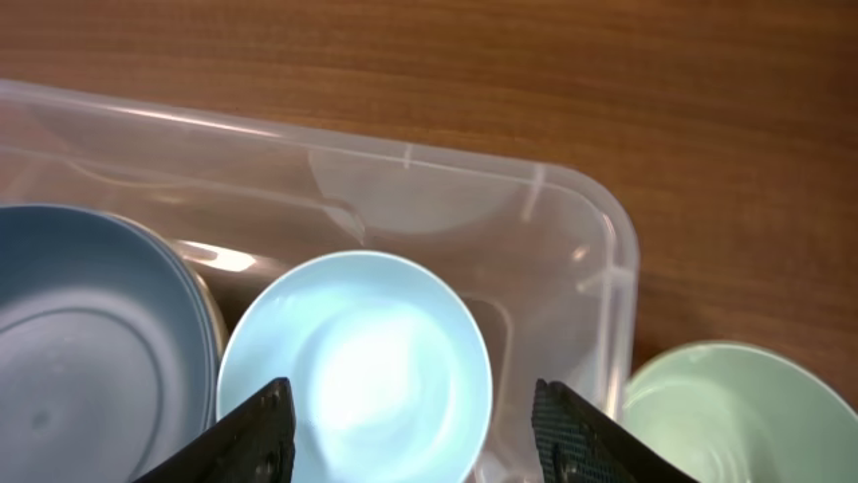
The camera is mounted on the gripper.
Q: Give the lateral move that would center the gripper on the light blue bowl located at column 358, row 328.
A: Left: 3.6 centimetres.
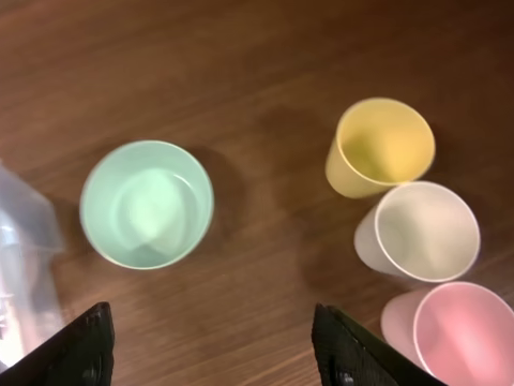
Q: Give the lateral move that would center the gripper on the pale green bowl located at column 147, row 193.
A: Left: 8.0 centimetres.
